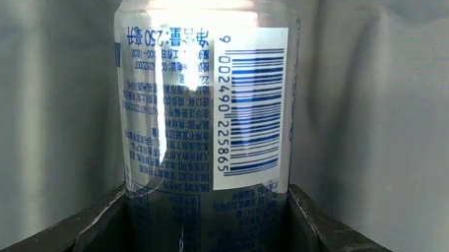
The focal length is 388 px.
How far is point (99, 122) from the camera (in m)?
0.196
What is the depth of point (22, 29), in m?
0.174
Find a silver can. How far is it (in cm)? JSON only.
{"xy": [204, 146], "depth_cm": 9.7}
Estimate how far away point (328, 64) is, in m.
0.189
